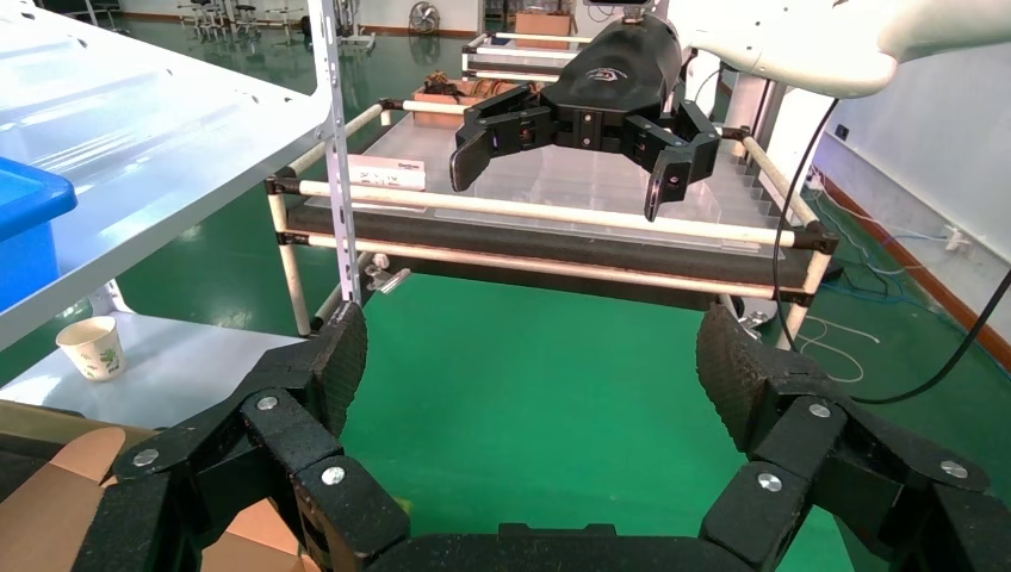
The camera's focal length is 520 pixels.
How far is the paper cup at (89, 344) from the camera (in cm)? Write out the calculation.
Physical span: about 9.9 cm
Opposite edges: (81, 320), (101, 380)
Span in the image = sqrt((101 - 81)^2 + (380 - 320)^2) = 63 px
Depth = focal length * physical span / span in the image = 520 * 9.9 / 63 = 81.7 cm
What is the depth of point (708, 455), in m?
0.595
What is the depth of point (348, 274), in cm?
82.4
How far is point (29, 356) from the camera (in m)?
1.645
